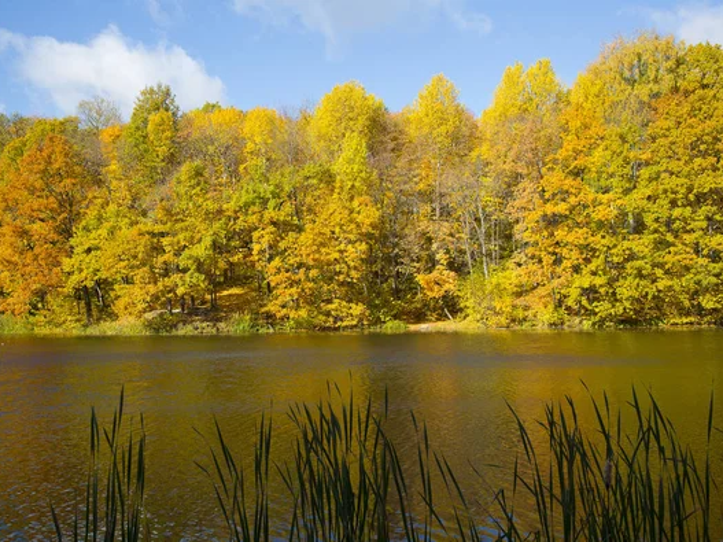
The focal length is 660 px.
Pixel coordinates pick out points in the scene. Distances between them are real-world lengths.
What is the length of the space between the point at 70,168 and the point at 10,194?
3759mm

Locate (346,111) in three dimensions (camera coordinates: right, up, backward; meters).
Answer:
(-1.19, 12.53, -51.99)

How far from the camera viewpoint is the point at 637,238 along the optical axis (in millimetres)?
34224

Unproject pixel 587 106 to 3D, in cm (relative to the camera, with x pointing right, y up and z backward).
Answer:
(1387, 1010, -4081)

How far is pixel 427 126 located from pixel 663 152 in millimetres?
19407

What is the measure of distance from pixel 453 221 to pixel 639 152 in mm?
11646

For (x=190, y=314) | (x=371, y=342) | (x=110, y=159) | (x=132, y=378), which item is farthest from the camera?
(x=110, y=159)

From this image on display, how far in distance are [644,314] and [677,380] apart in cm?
1955

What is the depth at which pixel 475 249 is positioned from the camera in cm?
4173

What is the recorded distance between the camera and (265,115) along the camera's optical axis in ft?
187

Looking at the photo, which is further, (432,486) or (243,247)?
(243,247)

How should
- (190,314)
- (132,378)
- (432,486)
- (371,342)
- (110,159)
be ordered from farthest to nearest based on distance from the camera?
(110,159) > (190,314) > (371,342) > (132,378) > (432,486)

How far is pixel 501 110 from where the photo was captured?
49.5 m

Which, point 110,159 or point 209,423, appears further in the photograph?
point 110,159

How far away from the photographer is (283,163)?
48011 millimetres

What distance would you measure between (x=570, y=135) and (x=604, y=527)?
3534 cm

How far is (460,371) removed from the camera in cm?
1990

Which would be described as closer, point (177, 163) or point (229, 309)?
point (229, 309)

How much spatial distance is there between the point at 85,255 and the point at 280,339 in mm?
13608

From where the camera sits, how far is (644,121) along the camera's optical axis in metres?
38.9

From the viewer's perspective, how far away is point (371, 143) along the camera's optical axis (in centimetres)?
5184

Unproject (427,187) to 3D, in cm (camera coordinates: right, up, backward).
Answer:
(426, 543, -4292)

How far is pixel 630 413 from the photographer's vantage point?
522 inches
